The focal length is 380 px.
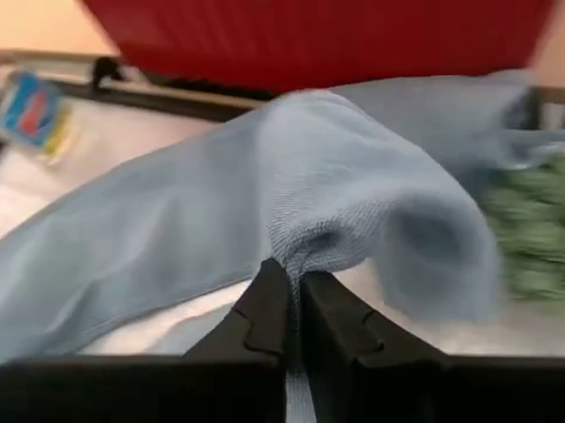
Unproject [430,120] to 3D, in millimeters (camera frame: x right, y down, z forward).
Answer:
(129, -80, 344)

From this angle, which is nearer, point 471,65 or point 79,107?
point 471,65

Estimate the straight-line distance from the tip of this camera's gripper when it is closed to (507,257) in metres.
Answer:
0.258

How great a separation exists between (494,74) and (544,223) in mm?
149

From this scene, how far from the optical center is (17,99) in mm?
472

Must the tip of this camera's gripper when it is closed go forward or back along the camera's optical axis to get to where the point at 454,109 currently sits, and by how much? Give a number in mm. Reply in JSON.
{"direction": "forward", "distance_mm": 226}

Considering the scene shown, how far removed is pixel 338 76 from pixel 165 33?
0.223 m

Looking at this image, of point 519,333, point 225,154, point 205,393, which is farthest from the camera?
point 225,154

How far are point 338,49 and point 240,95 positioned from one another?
7.12 inches

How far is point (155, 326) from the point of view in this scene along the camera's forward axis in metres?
0.414

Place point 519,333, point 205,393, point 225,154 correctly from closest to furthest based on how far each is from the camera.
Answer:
point 205,393 → point 519,333 → point 225,154

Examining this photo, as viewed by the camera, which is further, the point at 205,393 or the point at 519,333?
the point at 519,333

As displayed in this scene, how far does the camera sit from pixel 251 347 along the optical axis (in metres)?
0.059

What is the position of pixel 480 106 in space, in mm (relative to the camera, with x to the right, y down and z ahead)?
(165, -88, 328)

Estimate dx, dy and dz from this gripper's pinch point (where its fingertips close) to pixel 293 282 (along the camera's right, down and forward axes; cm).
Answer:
(0.0, -0.2, -1.9)

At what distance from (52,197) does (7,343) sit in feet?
0.711

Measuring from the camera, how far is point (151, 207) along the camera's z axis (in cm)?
46.5

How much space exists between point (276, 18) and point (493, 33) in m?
0.192

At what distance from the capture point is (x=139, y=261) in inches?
16.99

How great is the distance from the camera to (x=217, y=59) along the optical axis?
0.476 meters

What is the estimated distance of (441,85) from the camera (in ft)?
1.159

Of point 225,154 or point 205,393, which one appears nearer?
point 205,393

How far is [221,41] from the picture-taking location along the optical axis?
1.451 ft

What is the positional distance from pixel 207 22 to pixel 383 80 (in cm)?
20.4

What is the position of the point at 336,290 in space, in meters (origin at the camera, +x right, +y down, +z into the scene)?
(0.011, 0.017, 0.083)

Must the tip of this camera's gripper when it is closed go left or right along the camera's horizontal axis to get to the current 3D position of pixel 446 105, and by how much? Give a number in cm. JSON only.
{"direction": "right", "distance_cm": 13.9}

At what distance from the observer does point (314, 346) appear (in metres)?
0.080
